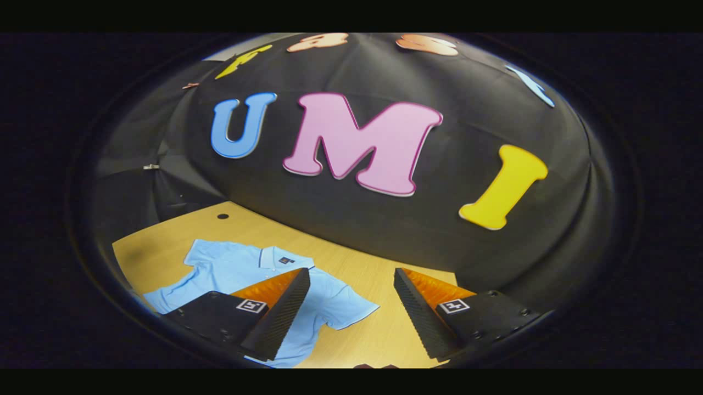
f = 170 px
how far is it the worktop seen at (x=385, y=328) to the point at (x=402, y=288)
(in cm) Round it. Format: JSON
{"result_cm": 37}
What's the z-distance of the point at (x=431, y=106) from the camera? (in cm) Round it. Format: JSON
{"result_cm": 26}
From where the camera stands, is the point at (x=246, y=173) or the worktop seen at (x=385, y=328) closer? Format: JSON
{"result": "worktop seen at (x=385, y=328)"}
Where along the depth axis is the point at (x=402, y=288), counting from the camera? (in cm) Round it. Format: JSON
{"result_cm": 12}
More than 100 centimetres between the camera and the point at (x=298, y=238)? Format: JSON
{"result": false}
